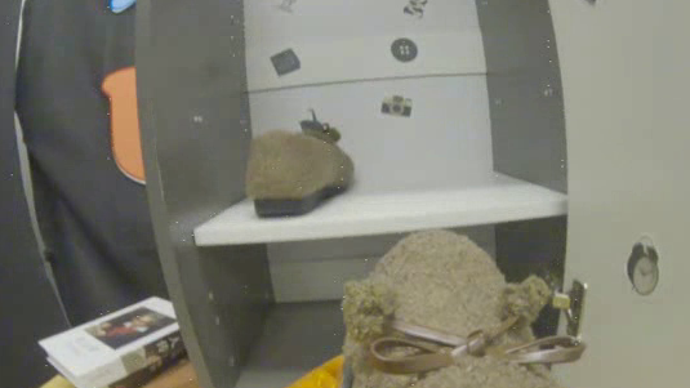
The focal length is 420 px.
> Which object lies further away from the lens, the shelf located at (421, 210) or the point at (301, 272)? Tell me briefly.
The point at (301, 272) is farther.
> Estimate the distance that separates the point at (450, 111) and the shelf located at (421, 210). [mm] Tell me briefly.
Just about 268 millimetres.
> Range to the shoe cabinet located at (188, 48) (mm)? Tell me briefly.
The shoe cabinet located at (188, 48) sits about 366 millimetres away.
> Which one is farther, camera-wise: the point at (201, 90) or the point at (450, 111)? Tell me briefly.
I think the point at (450, 111).
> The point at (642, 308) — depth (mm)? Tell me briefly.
I'd estimate 226 millimetres.
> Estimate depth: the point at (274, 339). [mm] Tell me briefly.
The point at (274, 339) sits about 465 millimetres away.
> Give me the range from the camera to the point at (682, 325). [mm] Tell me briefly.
About 181 millimetres.
